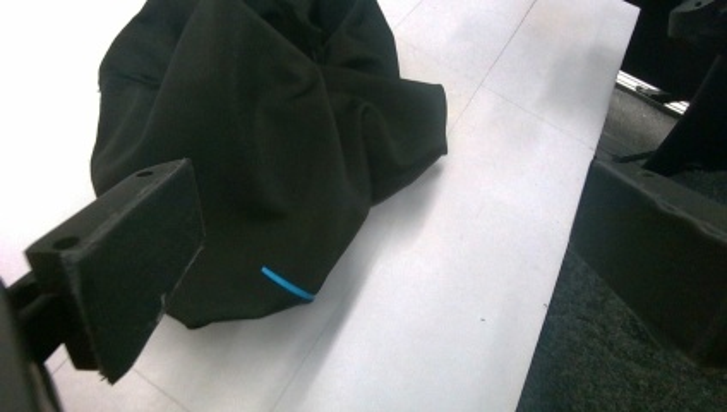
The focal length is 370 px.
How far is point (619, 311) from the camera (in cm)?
22.0
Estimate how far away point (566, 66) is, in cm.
35.0
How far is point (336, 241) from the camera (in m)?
0.165
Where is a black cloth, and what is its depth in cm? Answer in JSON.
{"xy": [252, 86], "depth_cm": 17.4}
